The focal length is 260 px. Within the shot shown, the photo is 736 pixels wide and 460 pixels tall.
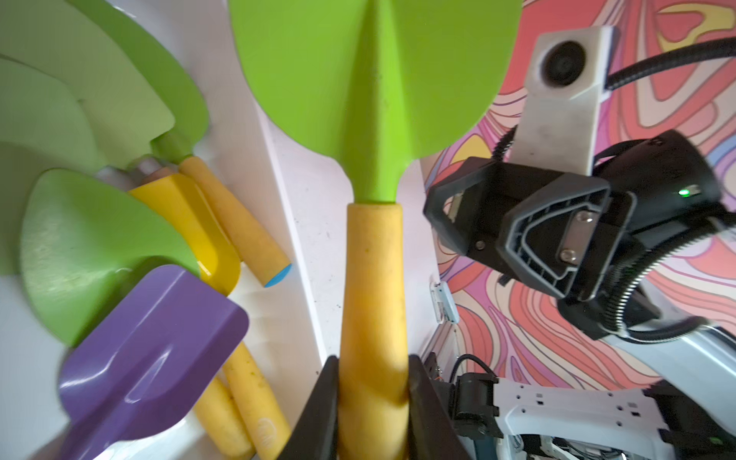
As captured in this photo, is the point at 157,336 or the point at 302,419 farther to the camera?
the point at 157,336

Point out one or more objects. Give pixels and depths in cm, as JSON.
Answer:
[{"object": "storage box", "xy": [239, 131], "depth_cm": 19.0}]

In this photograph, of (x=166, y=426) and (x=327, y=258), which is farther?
(x=327, y=258)

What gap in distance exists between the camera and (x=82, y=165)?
148 millimetres

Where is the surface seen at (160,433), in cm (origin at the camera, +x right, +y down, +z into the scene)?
(-13.6, 12.7, 16.8)

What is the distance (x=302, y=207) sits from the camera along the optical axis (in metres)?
0.299

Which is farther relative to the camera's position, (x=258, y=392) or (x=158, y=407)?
(x=258, y=392)

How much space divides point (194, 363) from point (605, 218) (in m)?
0.284

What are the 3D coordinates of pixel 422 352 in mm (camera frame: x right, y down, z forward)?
(113, 247, 541)

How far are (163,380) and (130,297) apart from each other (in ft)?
0.173

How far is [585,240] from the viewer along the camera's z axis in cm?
15.1

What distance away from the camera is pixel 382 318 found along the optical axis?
2.92 inches

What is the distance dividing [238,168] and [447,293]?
533 millimetres

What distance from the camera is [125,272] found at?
15.5 cm

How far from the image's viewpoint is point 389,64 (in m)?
0.071

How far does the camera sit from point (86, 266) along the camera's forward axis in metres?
0.143

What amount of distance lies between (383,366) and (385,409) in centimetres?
1.1

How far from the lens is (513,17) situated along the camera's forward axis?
0.068 metres
